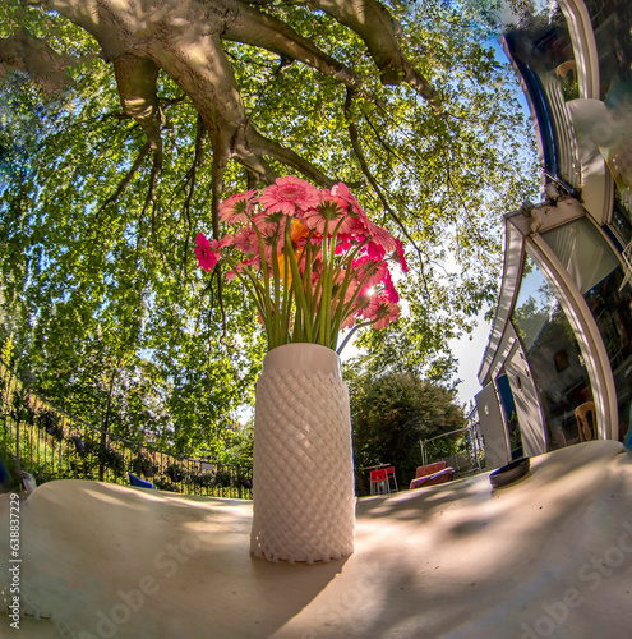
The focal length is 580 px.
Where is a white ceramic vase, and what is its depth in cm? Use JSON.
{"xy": [301, 459], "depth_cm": 62.5}
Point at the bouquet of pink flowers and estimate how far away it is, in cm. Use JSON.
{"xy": [308, 262], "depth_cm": 73.4}
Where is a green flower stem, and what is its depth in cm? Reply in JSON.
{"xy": [264, 288], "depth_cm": 74.1}
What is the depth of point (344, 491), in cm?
64.4
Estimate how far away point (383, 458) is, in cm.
102.8
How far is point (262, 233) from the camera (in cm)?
76.6
